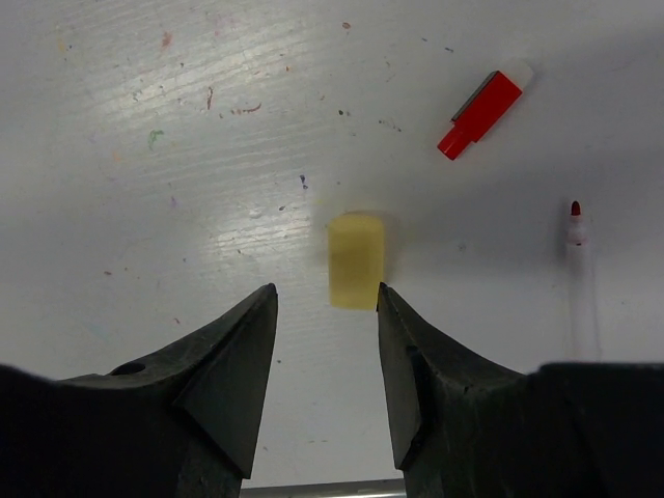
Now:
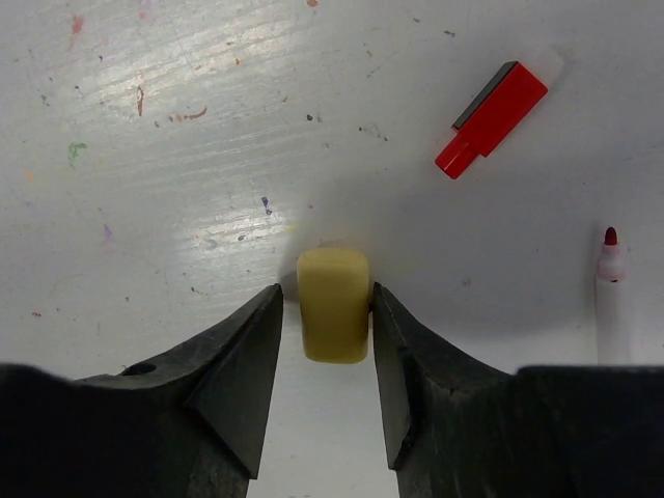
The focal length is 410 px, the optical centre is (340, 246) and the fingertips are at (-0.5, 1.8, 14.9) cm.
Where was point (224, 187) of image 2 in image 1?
[270, 166]
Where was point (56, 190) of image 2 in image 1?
[135, 168]
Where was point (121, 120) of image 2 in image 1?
[193, 113]
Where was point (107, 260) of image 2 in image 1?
[171, 227]
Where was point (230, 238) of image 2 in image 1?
[273, 208]
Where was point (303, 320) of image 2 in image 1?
[329, 275]
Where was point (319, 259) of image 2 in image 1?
[342, 227]
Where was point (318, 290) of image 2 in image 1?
[342, 252]
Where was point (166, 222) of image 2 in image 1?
[222, 195]
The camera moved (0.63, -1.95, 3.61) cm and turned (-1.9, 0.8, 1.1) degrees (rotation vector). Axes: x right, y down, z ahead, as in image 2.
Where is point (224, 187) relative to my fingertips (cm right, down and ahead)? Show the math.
Same point in image 1: (270, 166)
Lens distortion: small
Without the rotation = (270, 166) rotated by (1.9, -0.8, -1.1) degrees = (262, 153)
Shift in x = 262 - 224 = 38 px
Pixels from centre = 262 - 340 = -78 px
Depth = (focal length * move right - pixels from centre * move ahead) / shift = (410 * 0.63 - (-78) * 3.61) / 38 = (258.3 - (-281.58)) / 38 = 539.88 / 38 = 14.2 cm
Right of the camera = (x - centre x) * depth / focal length = (224 - 340) * 14.2 / 410 = -4.0 cm
Down from the camera = (y - centre y) * depth / focal length = (187 - 246) * 14.2 / 410 = -2.0 cm
Offset = (right, down, depth) - fingertips = (-4.0, -2.0, 14.2) - (-0.5, 1.8, 14.9) = (-3.5, -3.8, -0.7) cm
Between the fingers? no
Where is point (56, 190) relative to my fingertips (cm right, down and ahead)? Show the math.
Same point in image 1: (135, 168)
Lens distortion: small
Without the rotation = (135, 168) rotated by (1.9, -0.8, -1.1) degrees = (125, 157)
Shift in x = 125 - 56 = 69 px
Pixels from centre = 125 - 340 = -215 px
Depth = (focal length * move right - pixels from centre * move ahead) / shift = (410 * 0.63 - (-215) * 3.61) / 69 = (258.3 - (-776.15)) / 69 = 1034.45 / 69 = 15.0 cm
Right of the camera ~ -10.6 cm
Down from the camera ~ -2.1 cm
Offset = (right, down, depth) - fingertips = (-10.6, -2.1, 15.0) - (-0.5, 1.8, 14.9) = (-10.1, -3.9, 0.1) cm
Between the fingers? no
